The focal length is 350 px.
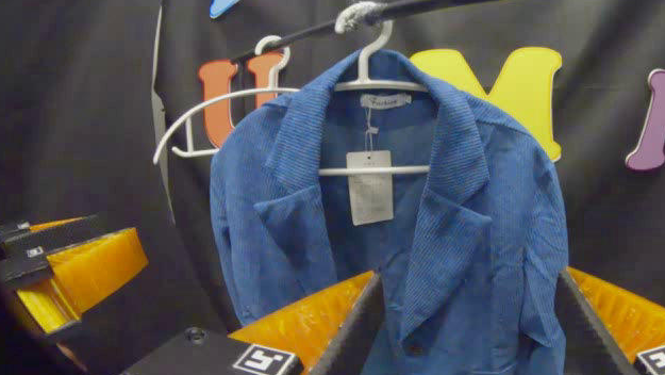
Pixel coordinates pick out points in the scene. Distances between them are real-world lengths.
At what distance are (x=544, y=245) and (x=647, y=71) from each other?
61.2 cm

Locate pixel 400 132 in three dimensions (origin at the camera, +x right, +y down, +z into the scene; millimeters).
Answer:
(68, -62, 334)

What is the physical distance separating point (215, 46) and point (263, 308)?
2.774 ft

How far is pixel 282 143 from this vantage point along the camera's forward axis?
319mm

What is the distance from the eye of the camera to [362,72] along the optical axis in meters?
0.309

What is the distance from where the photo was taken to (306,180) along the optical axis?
309 millimetres

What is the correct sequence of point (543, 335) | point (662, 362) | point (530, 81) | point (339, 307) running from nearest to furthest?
point (662, 362) → point (339, 307) → point (543, 335) → point (530, 81)

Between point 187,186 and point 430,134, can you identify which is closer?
point 430,134

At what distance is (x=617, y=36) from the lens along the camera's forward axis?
1.589ft

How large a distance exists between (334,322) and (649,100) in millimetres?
819

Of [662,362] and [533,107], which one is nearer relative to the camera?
[662,362]

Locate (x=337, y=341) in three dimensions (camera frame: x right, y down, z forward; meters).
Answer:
(-0.003, 0.059, 0.108)

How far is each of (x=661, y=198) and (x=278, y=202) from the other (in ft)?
2.719

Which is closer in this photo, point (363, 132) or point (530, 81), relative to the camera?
point (363, 132)

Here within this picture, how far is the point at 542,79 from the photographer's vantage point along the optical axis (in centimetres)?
57.0

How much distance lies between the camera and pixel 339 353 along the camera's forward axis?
0.104 meters

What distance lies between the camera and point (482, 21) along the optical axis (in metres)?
0.605

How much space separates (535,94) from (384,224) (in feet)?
1.605

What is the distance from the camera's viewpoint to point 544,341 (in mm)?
309

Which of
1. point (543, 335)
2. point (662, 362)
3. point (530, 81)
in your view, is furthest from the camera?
point (530, 81)

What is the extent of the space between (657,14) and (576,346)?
0.888m

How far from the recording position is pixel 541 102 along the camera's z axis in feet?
1.916

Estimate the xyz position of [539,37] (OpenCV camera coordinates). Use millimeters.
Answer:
(422, -366, 561)
